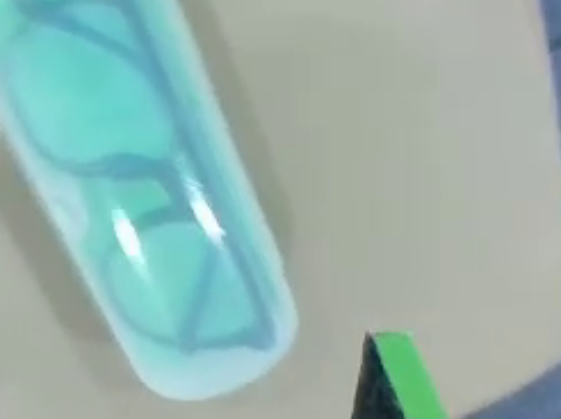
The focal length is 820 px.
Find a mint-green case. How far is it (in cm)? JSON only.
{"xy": [119, 178], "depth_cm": 25.0}
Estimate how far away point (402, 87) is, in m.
0.284
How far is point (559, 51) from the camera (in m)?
1.330
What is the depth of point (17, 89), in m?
0.237
